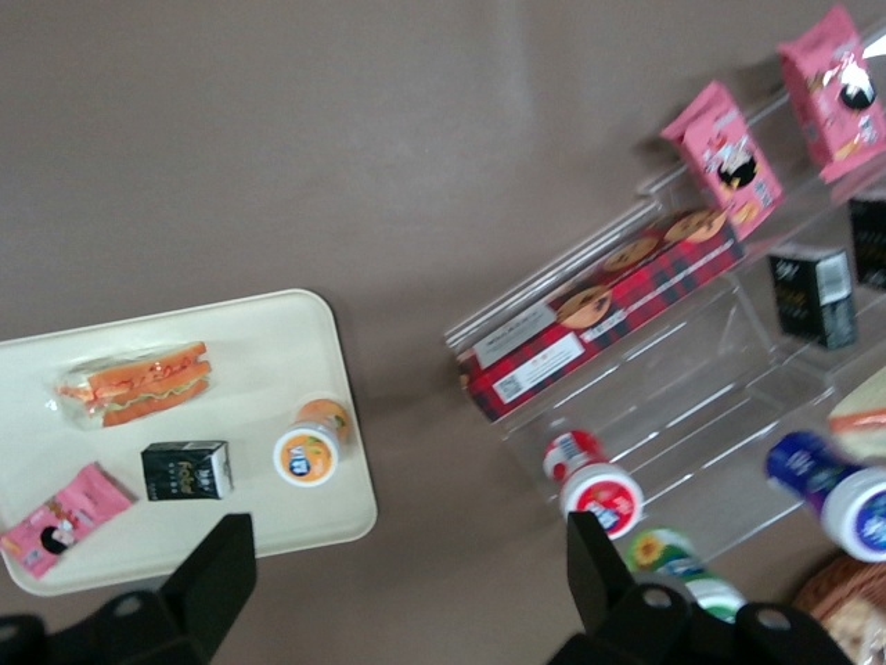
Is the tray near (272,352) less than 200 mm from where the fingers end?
No.
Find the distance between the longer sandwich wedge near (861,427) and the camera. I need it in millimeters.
Estimated at 371 mm.
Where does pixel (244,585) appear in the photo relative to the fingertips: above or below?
In the photo, pixel (244,585) is below the fingertips.
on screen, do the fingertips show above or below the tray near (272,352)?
In the picture, the fingertips are below the tray near (272,352).
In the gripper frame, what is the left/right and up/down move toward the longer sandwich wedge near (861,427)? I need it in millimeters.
Move 299 mm to the right and 40 mm down.
